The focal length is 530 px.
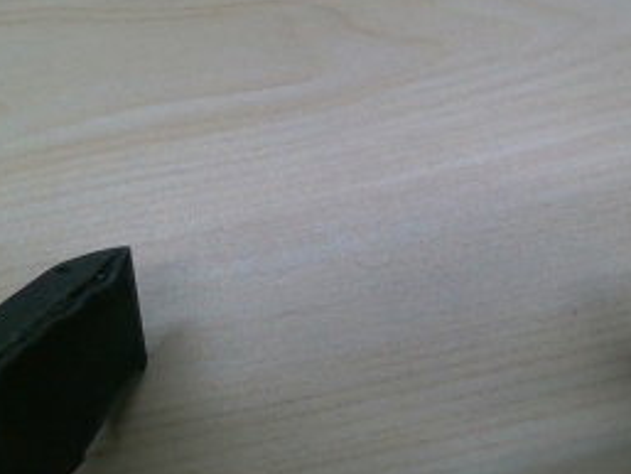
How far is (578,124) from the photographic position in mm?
118

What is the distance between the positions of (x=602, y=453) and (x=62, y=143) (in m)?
0.127

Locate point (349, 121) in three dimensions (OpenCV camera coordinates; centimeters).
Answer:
(0.8, -2.6, 12.2)

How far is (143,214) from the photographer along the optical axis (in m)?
0.115

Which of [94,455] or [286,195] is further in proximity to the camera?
[286,195]

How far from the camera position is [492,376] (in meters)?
0.095

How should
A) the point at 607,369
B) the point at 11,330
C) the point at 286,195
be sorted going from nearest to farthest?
1. the point at 11,330
2. the point at 607,369
3. the point at 286,195

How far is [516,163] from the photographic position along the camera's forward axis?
0.374 ft

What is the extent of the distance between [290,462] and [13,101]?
10.5 centimetres

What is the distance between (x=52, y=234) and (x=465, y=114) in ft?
0.306

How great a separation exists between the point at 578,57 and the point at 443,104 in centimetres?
3.7

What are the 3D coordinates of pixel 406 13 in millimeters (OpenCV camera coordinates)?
(24, -57, 136)

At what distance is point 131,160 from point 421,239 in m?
0.066

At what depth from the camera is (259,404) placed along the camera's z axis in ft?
0.314

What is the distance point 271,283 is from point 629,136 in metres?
0.086

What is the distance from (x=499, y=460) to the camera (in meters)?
0.088

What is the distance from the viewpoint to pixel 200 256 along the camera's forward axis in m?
0.109

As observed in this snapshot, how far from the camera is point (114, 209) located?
0.379 feet

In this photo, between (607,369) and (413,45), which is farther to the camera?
(413,45)

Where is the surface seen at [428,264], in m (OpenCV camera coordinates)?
(0.023, 0.005, 0.105)

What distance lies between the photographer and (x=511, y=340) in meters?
0.097

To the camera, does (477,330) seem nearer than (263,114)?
Yes

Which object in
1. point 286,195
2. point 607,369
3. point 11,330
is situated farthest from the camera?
point 286,195
